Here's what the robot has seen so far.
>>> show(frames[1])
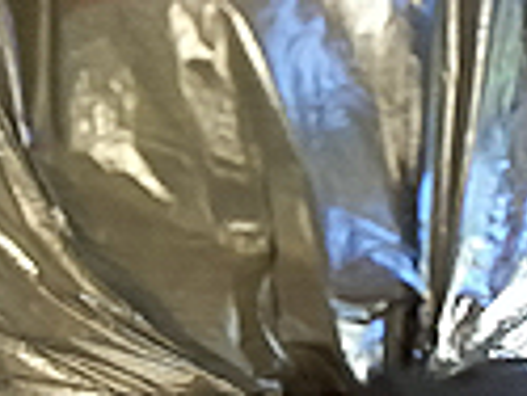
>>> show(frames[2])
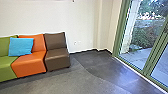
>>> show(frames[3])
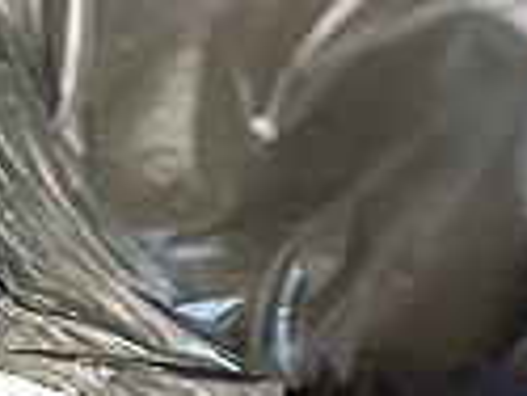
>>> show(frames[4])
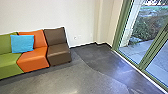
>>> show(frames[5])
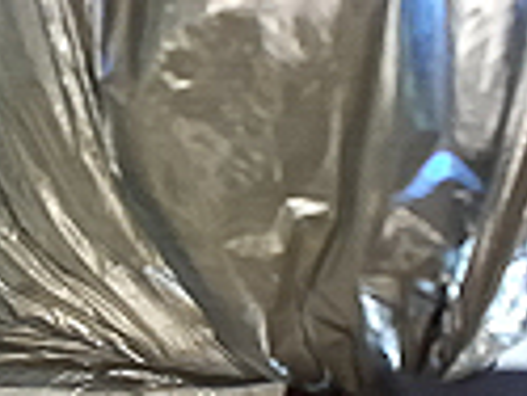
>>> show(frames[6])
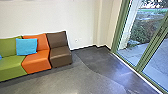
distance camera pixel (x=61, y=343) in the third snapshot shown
About 0.164 m.
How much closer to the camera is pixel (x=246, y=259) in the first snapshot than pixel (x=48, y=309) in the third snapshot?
0.028 m.
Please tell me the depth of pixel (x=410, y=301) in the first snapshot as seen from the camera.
About 0.133 m.
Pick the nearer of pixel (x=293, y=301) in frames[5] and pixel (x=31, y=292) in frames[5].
Pixel (x=293, y=301) in frames[5].
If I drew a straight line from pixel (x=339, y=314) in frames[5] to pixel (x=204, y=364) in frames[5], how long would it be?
About 0.055 m.
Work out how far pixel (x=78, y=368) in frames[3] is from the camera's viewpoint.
About 0.164 m.
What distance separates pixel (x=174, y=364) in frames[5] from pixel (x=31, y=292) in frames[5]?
About 0.070 m.
